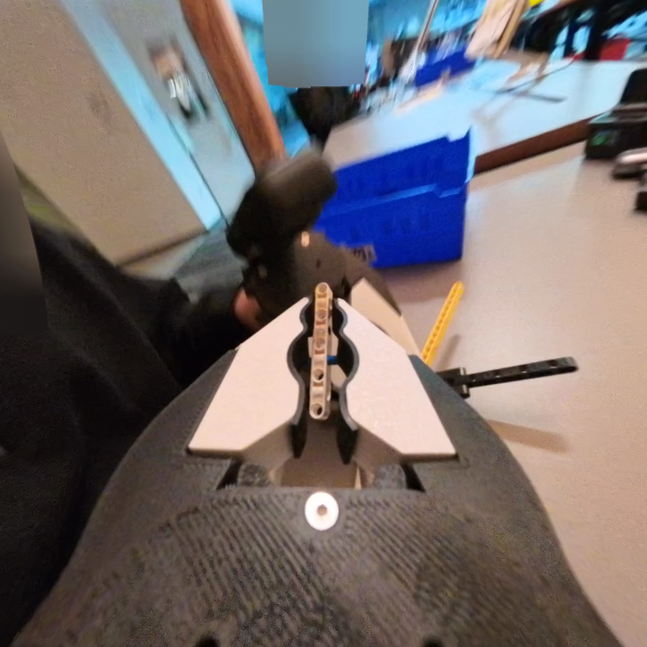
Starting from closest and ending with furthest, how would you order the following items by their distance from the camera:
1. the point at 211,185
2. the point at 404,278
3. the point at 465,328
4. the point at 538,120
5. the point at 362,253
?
the point at 465,328
the point at 404,278
the point at 362,253
the point at 538,120
the point at 211,185

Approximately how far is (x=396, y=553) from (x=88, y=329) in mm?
367

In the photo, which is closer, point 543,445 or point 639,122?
point 543,445

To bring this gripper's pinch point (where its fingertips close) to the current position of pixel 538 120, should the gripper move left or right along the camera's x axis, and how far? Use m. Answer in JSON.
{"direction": "right", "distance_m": 0.414}

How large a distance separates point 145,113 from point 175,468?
14.758 feet

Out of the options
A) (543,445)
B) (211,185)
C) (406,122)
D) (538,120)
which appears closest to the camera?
(543,445)

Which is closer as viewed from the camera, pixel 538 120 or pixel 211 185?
pixel 538 120

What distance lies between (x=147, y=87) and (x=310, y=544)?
15.890 ft

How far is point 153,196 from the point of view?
348.4 cm

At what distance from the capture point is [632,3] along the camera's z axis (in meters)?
2.09

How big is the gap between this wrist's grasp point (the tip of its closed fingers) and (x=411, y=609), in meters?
0.13

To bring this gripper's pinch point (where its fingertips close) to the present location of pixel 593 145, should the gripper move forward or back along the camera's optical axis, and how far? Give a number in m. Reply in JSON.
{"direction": "forward", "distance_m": 0.248}

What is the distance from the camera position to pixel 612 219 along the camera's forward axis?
1.017 ft

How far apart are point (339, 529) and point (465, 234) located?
16.93 inches

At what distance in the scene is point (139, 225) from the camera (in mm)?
3637

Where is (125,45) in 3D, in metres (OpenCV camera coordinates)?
(-2.239, -3.134, 3.065)

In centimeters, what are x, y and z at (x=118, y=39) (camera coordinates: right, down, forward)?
(-226.9, -314.2, 300.4)

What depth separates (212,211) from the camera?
4098 millimetres

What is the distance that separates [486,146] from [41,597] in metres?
0.80

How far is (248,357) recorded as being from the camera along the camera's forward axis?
9.2 centimetres

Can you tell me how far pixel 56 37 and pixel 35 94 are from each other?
57.8 centimetres

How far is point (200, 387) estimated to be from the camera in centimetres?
8.1

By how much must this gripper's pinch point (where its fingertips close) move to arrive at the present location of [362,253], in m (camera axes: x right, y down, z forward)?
(0.056, -0.087, 0.241)

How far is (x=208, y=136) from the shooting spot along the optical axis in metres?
3.98

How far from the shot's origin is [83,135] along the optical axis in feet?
9.85

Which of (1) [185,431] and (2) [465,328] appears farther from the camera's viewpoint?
(2) [465,328]

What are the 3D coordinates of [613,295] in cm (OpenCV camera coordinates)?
(26.2, -2.6, 24.5)
